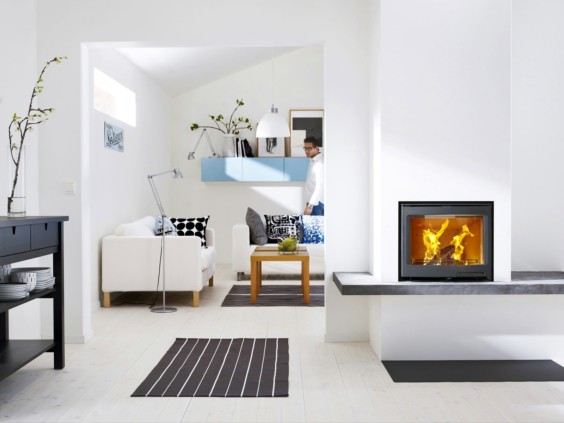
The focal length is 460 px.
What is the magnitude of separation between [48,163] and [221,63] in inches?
142

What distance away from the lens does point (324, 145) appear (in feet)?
10.5

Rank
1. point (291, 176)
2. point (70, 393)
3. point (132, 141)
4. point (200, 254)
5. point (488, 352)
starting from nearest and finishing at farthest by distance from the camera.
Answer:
point (70, 393), point (488, 352), point (200, 254), point (132, 141), point (291, 176)

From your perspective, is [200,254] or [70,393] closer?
[70,393]

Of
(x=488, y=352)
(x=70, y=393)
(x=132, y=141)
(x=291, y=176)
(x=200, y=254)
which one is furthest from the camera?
(x=291, y=176)

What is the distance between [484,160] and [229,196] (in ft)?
15.6

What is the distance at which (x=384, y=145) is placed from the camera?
285 centimetres

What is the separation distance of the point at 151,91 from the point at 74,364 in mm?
4110

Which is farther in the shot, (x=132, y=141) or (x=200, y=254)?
(x=132, y=141)

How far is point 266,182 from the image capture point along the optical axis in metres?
7.08

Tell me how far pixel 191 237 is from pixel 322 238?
2274 millimetres

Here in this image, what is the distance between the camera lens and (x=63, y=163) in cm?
321

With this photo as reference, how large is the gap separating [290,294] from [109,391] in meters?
2.70

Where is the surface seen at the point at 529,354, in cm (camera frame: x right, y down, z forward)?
(156, 90, 289)

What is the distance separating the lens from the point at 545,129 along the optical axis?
3.10m

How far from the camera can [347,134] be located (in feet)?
10.6

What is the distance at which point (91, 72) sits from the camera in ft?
13.9

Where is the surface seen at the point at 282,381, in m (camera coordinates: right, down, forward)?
(0.00, 0.94, 2.55)

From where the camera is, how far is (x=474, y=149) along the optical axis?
2.83 metres

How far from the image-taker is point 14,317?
298cm

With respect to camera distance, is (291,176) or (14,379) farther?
(291,176)

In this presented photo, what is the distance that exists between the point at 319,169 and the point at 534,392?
456cm

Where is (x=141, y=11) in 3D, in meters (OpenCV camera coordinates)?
(-0.97, -1.37, 3.16)
